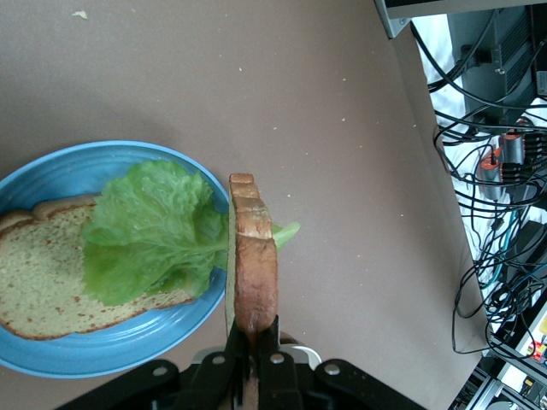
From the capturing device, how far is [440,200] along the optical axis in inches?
22.47

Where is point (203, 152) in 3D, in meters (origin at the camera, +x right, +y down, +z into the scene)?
(-0.064, -0.050, 0.291)

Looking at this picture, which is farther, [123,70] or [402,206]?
[402,206]

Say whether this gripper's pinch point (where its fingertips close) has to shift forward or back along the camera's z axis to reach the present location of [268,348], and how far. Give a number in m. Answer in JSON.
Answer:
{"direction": "back", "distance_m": 0.036}

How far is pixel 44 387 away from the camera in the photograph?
284 mm

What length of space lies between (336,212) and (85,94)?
0.297 metres

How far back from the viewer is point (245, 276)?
0.133 m

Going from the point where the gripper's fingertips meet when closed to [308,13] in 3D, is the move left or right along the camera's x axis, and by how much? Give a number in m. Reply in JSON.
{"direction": "right", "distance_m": 0.040}

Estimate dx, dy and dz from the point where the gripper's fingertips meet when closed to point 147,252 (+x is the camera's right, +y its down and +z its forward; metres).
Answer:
(-0.085, -0.030, 0.080)

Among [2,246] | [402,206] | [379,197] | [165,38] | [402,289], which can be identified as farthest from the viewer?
[402,289]

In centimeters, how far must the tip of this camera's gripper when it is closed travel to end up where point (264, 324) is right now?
3.3

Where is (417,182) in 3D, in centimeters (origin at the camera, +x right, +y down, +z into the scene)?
(21.7, -4.1, 50.7)

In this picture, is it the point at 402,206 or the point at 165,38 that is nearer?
the point at 165,38

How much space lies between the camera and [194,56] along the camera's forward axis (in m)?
0.258

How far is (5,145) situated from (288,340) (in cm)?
38.2

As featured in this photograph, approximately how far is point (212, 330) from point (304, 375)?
0.911 feet

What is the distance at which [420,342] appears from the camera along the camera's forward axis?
0.749 meters

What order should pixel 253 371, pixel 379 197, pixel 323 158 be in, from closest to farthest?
1. pixel 253 371
2. pixel 323 158
3. pixel 379 197

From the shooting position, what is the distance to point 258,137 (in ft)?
1.042

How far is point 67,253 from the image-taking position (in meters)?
0.235

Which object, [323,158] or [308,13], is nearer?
[308,13]

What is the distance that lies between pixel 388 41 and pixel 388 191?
0.644 feet

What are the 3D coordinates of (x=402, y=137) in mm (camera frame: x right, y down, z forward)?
(170, -97, 446)

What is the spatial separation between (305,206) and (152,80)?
21.0cm

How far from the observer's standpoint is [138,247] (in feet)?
0.795

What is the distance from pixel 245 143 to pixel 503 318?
113.7 cm

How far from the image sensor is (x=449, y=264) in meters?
0.692
